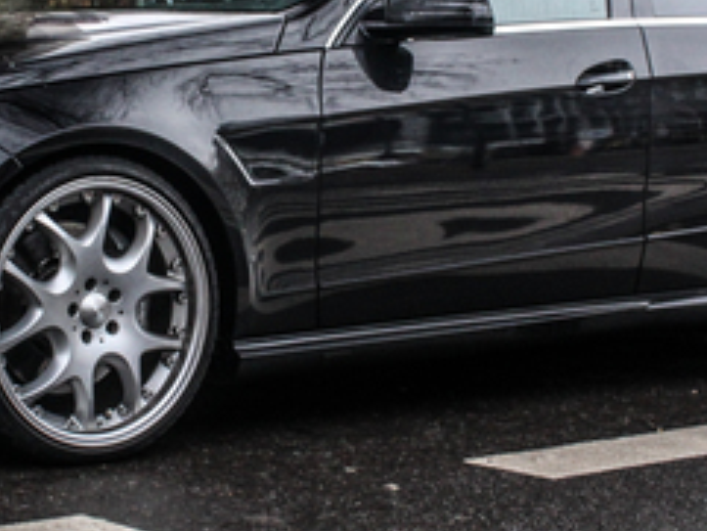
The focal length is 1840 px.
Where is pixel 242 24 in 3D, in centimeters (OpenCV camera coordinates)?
(-28, -59, 451)

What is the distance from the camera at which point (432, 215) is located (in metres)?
4.74

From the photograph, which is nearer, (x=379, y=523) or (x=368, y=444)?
(x=379, y=523)

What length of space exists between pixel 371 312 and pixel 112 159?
86 centimetres

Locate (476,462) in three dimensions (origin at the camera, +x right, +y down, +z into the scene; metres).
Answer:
(0.30, 0.48, 4.54)

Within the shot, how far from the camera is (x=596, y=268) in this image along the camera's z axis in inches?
204

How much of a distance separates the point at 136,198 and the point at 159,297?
0.88 feet

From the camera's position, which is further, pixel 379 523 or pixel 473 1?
pixel 473 1

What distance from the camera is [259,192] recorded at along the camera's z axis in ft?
14.4

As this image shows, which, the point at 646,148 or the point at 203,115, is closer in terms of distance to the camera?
the point at 203,115

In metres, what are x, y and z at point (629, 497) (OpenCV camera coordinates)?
(0.62, 0.52, 4.25)

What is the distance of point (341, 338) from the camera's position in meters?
4.64

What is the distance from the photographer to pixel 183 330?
4350mm

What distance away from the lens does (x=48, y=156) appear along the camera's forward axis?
4078 mm

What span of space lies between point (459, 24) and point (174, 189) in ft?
2.92

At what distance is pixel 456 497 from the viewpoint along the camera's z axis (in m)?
4.18

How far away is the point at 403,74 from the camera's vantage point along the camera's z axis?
4.71 metres

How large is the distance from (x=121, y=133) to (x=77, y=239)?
260 millimetres

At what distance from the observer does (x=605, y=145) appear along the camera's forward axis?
16.9ft

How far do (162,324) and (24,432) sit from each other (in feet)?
1.49

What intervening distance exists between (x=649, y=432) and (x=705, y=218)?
0.79 metres
